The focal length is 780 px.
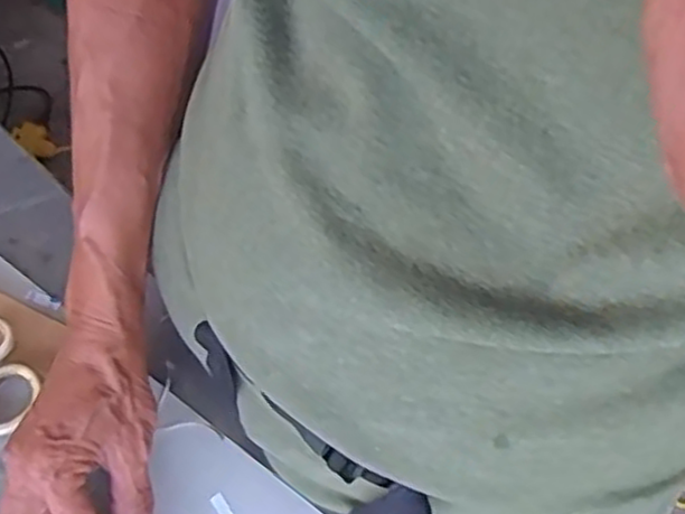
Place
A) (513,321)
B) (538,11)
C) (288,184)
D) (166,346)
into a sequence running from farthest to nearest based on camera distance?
(166,346) → (288,184) → (513,321) → (538,11)

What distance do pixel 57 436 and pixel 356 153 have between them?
22.5 centimetres

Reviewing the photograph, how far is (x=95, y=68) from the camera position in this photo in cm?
39.8

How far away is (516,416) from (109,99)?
25.9 cm

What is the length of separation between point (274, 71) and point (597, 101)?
4.48 inches

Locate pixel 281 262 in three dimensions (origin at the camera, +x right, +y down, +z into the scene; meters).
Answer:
(-0.023, 0.002, 0.288)

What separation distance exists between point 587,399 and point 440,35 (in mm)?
131

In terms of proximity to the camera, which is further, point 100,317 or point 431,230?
point 100,317

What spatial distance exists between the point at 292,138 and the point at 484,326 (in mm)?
95

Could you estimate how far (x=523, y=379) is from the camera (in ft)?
0.89

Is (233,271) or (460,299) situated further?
(233,271)

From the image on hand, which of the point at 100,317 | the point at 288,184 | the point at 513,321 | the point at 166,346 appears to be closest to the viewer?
the point at 513,321

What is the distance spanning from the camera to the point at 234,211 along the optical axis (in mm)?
309

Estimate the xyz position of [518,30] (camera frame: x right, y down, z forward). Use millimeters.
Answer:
(50, -64, 236)

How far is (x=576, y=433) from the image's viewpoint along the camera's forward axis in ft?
0.91

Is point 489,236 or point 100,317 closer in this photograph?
point 489,236

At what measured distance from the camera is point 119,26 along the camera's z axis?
0.39m

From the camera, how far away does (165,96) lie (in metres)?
0.42

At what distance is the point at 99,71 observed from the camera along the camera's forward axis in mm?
398

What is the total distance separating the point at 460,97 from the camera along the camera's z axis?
0.24 metres

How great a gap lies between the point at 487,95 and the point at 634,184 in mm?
50

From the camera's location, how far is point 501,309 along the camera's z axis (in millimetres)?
255

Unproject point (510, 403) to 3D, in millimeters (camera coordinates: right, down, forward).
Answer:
(57, 51, 275)
